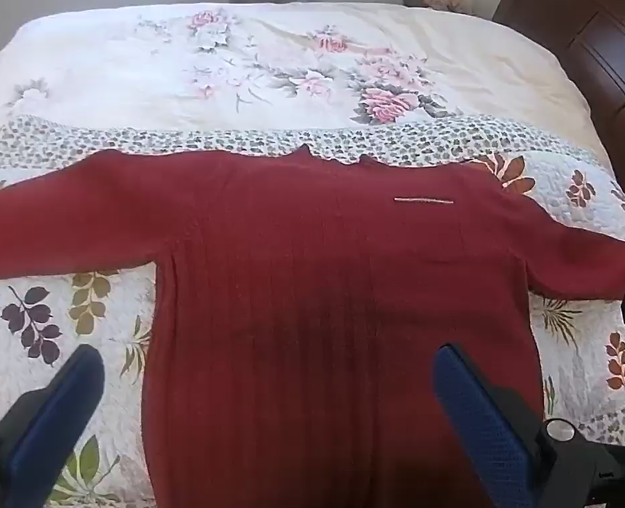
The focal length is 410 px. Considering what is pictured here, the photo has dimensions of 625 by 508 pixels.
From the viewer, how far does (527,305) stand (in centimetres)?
48.4

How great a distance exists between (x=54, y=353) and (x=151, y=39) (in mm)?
1022

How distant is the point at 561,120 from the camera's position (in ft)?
3.082

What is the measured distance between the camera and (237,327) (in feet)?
1.338

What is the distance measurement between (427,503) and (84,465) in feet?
1.200

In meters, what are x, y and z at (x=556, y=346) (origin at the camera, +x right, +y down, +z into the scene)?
(0.378, 0.145, 0.537)

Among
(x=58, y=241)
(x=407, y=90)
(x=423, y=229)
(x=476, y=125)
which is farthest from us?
(x=407, y=90)

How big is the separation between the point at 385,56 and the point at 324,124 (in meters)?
0.352

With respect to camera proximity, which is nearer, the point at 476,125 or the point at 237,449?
the point at 237,449

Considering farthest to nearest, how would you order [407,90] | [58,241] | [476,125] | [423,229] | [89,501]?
1. [407,90]
2. [476,125]
3. [423,229]
4. [58,241]
5. [89,501]

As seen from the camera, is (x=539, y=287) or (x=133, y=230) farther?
(x=539, y=287)

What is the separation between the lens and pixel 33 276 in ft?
1.255

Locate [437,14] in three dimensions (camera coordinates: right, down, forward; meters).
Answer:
(0.442, -0.788, 1.154)

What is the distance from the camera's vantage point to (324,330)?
40.4 centimetres

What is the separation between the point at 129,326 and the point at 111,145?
343 millimetres

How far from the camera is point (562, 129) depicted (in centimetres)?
92.4

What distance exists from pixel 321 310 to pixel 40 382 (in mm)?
305

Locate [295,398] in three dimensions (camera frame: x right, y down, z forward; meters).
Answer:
(-0.014, 0.138, 0.373)

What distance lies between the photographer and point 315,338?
399 mm

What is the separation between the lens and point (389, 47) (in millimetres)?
1077

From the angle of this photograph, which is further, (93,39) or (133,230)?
(93,39)

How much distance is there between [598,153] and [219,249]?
41.92 inches

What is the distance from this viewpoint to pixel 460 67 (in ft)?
3.403
